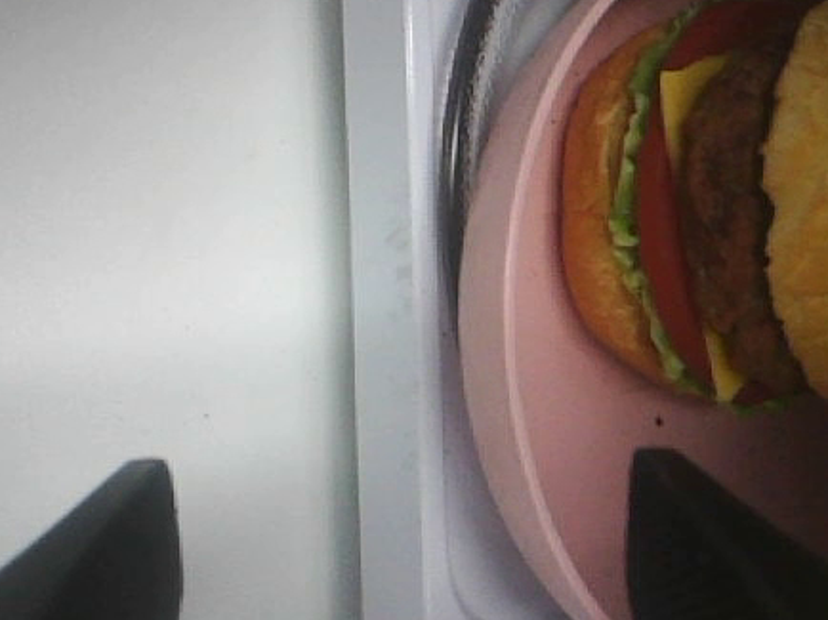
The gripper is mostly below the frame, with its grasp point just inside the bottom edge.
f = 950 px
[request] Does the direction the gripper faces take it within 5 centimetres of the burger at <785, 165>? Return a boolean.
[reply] false
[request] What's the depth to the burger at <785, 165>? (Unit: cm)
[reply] 19.6 centimetres
